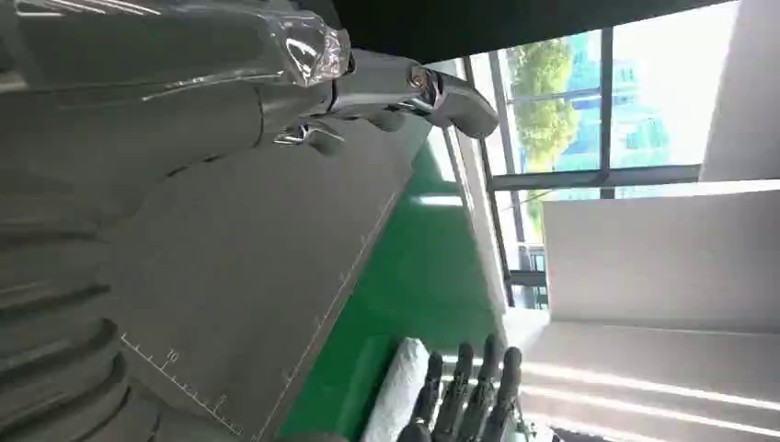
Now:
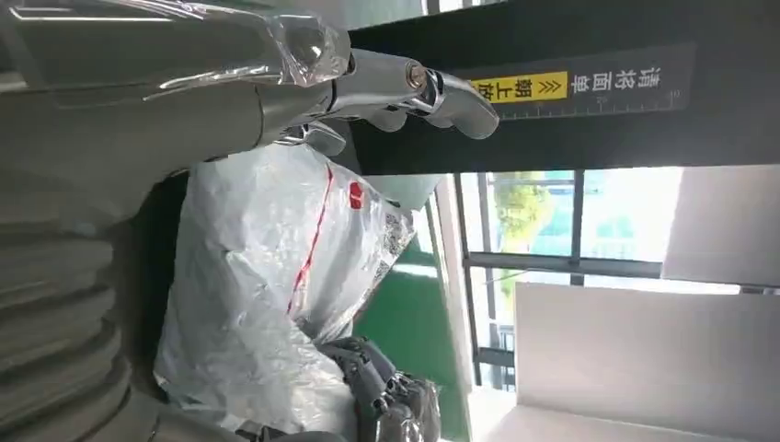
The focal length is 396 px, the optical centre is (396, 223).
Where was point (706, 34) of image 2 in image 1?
out of view
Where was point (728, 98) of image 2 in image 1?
out of view
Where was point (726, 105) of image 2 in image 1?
out of view
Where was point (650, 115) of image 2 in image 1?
out of view
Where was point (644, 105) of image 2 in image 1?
out of view
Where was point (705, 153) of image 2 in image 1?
out of view
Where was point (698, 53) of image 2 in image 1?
out of view
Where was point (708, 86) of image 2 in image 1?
out of view
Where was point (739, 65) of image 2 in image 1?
out of view
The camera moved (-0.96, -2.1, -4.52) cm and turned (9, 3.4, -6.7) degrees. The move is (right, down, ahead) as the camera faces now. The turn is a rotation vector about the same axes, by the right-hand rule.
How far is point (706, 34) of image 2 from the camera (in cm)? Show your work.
Same point in image 1: out of view, so can't triangulate
Depth by eye ≈ 29.0 cm
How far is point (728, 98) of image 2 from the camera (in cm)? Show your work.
Same point in image 1: out of view, so can't triangulate
Depth by eye ≈ 30.2 cm
